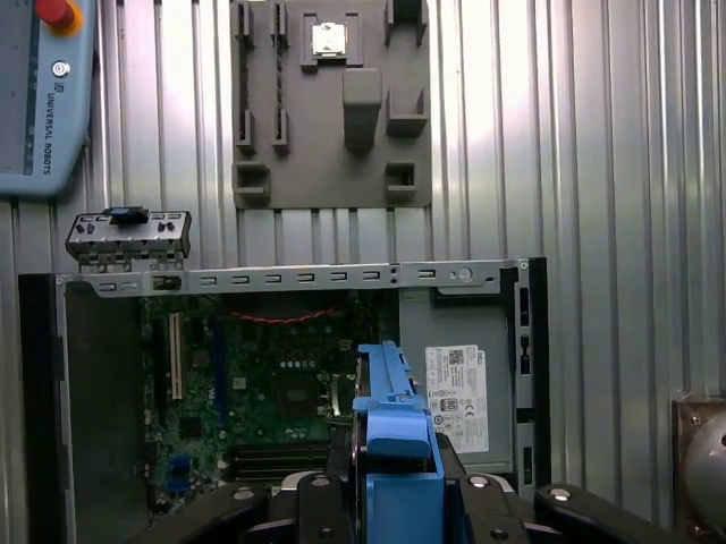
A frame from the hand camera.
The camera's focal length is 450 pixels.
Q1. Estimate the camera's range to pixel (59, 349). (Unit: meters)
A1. 0.306

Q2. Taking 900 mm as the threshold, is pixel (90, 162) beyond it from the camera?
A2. No.

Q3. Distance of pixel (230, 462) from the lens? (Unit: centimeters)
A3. 45.5

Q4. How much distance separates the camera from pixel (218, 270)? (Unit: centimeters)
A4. 30.3

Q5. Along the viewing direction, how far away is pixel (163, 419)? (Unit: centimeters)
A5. 45.3

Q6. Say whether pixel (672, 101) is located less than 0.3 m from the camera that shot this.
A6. No.

